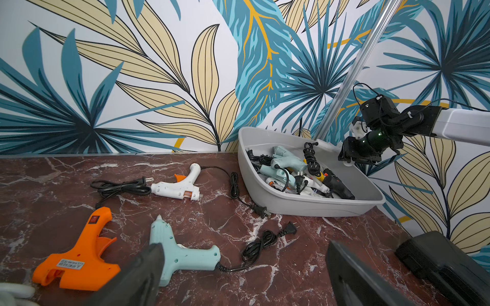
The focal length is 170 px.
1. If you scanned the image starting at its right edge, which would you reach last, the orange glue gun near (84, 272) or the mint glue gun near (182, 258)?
The orange glue gun
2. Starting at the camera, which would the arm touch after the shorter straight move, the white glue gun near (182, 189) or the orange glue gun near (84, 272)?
The orange glue gun
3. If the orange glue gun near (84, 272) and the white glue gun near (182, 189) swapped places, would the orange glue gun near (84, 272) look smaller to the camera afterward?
Yes
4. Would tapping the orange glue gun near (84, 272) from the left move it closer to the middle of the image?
Yes
